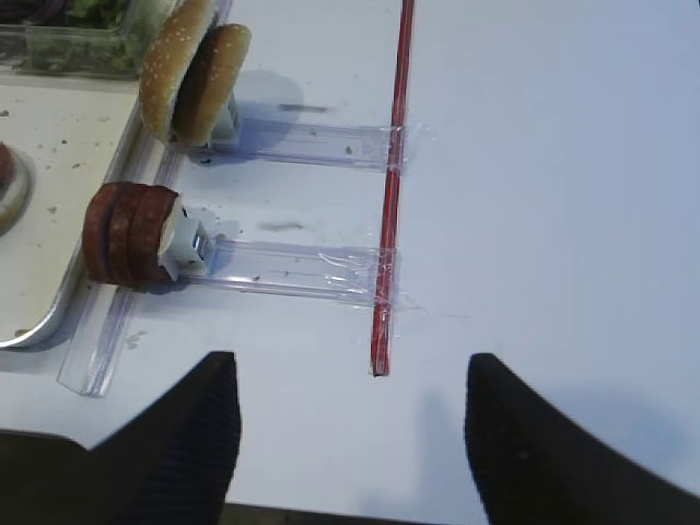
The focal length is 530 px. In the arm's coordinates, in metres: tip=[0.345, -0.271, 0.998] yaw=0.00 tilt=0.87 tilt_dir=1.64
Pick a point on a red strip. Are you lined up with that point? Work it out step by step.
Red strip: at (389, 219)
Spot straight below the gripper: (377, 475)
Offset right in the picture ≈ 0.012 m
Offset up in the picture ≈ 0.167 m
Picture right, in the arm's axes = (cos(yaw), sin(yaw)) = (cos(0.00), sin(0.00)) = (1.000, 0.000)
Picture up, in the arm's axes = (-sin(yaw), cos(yaw)) = (0.000, 1.000)
Move = offset right * picture right + offset up * picture up = 0.012 * (1.000, 0.000) + 0.167 * (0.000, 1.000) = (0.012, 0.167) m
Goal = tip + move = (0.345, -0.271) + (0.012, 0.167) = (0.357, -0.104) m
Length of the move = sqrt(0.012^2 + 0.167^2) = 0.167 m
Lined up (within 0.02 m)? 0.167 >= 0.02, so no
